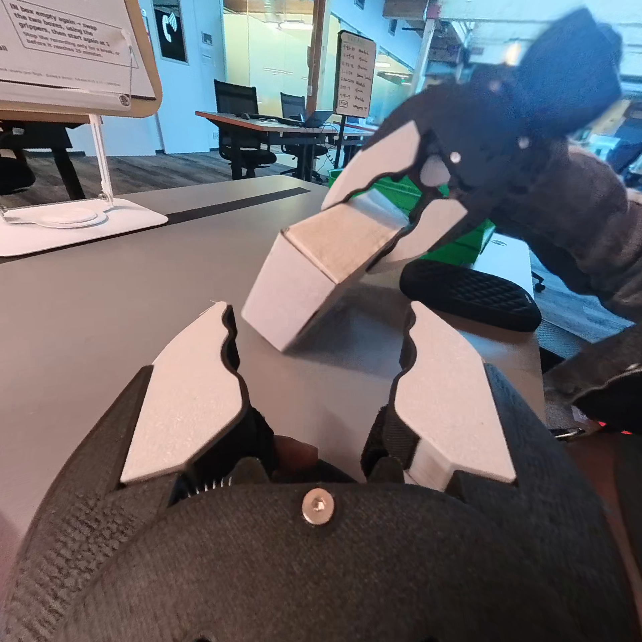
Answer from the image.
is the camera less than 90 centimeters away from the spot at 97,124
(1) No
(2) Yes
(2) Yes
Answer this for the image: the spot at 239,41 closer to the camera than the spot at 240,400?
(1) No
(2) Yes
(1) No
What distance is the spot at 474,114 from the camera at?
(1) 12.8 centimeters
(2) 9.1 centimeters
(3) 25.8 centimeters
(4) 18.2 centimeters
(4) 18.2 centimeters
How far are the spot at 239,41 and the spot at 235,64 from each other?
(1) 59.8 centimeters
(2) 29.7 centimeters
(2) 29.7 centimeters
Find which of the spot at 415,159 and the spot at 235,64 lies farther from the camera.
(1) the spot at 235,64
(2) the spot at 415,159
(1) the spot at 235,64
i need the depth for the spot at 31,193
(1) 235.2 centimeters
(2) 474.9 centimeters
(1) 235.2 centimeters
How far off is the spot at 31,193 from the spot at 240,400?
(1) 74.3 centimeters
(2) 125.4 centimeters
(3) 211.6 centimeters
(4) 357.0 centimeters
(4) 357.0 centimeters
